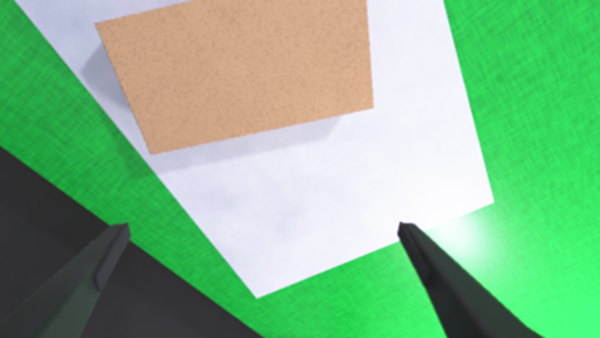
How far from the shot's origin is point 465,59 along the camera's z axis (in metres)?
0.300

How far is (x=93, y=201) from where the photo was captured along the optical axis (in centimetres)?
32.5

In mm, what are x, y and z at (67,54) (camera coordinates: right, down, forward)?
(-193, -94, 254)

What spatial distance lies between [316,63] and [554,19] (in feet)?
0.705

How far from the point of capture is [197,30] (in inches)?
8.50

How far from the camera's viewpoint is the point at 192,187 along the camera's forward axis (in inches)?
13.03

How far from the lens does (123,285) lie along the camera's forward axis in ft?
2.109

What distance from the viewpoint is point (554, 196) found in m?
0.391

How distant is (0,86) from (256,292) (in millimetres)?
338

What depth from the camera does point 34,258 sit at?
525mm

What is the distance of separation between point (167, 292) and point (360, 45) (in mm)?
702

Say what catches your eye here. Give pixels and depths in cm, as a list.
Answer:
- box (246,59): 23.0 cm

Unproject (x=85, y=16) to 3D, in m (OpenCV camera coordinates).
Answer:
(-0.170, -0.120, 0.243)

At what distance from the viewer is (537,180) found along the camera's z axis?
377 millimetres
